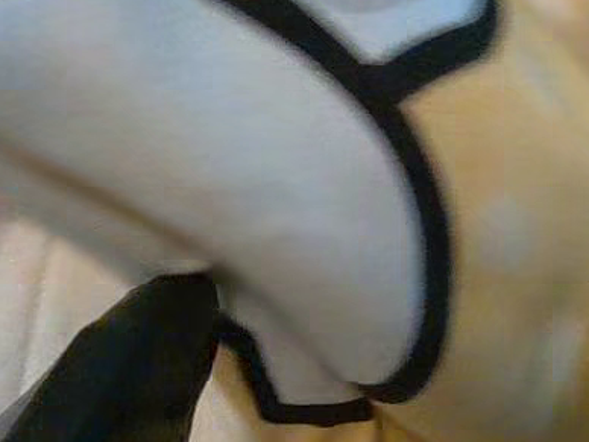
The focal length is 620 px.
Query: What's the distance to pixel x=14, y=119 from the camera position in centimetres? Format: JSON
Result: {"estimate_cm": 7.2}
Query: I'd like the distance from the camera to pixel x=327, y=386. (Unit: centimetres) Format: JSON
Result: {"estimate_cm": 11.2}
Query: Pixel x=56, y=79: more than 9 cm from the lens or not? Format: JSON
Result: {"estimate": false}
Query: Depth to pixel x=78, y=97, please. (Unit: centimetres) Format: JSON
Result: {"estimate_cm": 7.1}
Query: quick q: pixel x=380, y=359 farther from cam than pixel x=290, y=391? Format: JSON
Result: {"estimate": false}
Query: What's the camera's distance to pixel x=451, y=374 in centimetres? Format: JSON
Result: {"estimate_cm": 8.9}
